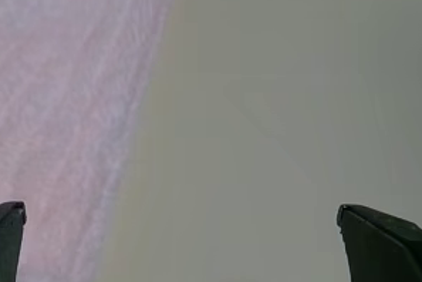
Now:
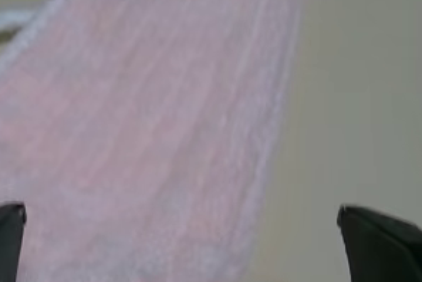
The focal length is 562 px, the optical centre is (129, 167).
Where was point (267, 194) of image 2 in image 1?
[116, 214]
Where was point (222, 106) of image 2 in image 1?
[77, 116]
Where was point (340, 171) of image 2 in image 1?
[192, 190]
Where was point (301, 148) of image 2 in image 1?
[157, 164]
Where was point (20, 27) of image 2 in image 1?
out of view
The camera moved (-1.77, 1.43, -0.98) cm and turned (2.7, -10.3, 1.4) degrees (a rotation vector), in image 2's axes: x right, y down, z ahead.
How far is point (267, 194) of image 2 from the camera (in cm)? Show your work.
In image 1: (116, 214)
Lens distortion: small
Corrected for the turn = (116, 214) rotated by (-2.7, 10.3, -1.4) degrees = (219, 241)
Disparity in x = 219 − 267 = -48 px
Pixels from centre = 219 − 129 = 90 px
Depth = (focal length × move right − pixels from centre × move ahead) / disparity = (562 × (-1.77) − 90 × (-0.98)) / (-48) = (-994.74 − (-88.2)) / (-48) = -906.54 / (-48) = 18.9 cm
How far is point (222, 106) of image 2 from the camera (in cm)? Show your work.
In image 1: (77, 116)
Lens distortion: small
Corrected for the turn = (77, 116) rotated by (-2.7, 10.3, -1.4) degrees = (177, 143)
Disparity in x = 177 − 222 = -45 px
Pixels from centre = 177 − 129 = 48 px
Depth = (focal length × move right − pixels from centre × move ahead) / disparity = (562 × (-1.77) − 48 × (-0.98)) / (-45) = (-994.74 − (-47.04)) / (-45) = -947.7 / (-45) = 21.1 cm
